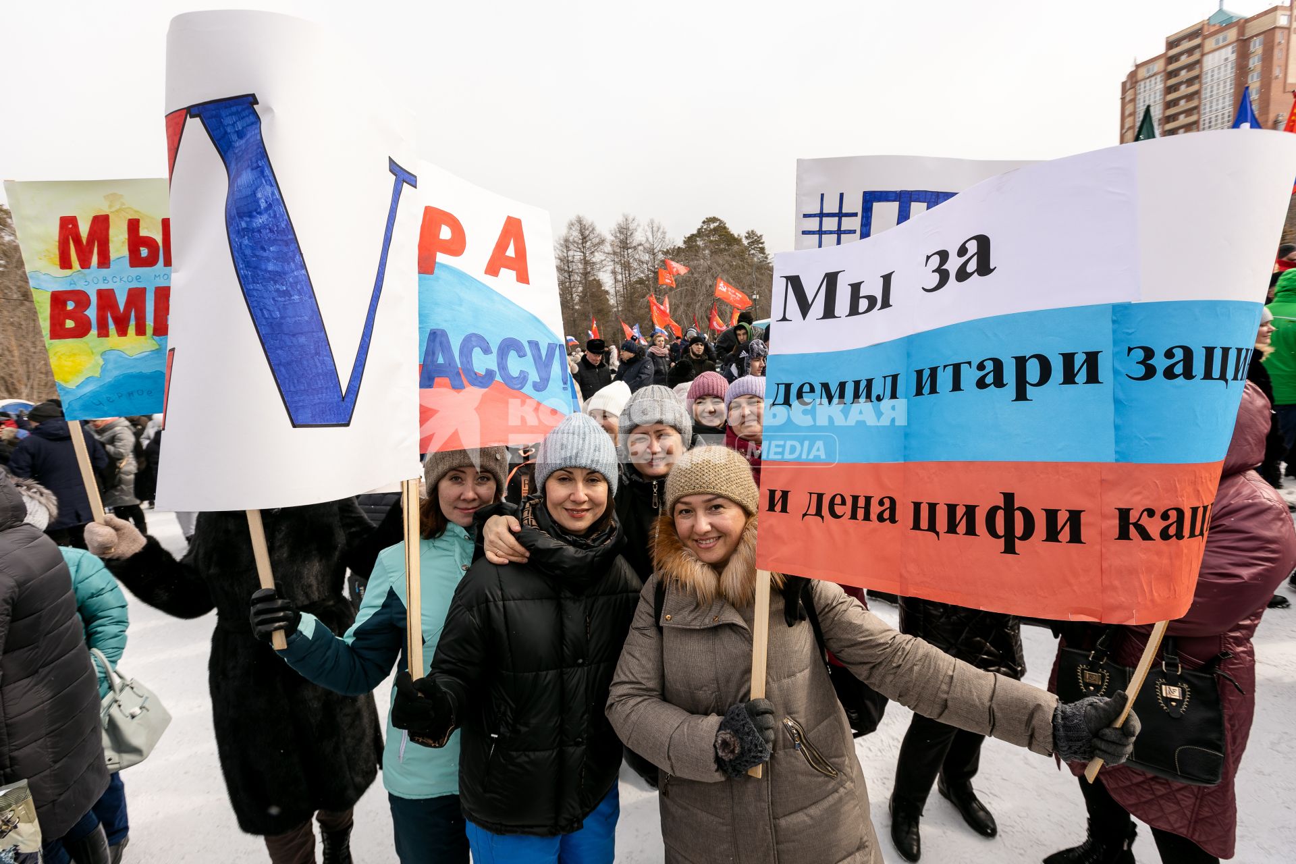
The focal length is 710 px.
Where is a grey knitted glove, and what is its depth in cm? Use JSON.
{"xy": [1094, 730], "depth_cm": 110.4}
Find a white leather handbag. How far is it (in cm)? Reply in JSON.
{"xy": [129, 719], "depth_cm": 176.7}
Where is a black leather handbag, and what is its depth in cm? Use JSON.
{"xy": [1159, 707], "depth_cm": 141.8}
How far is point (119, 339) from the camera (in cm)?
151.8
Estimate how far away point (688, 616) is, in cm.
128.1
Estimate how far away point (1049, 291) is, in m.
1.045
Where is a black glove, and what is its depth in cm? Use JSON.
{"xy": [744, 737], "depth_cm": 116.3}
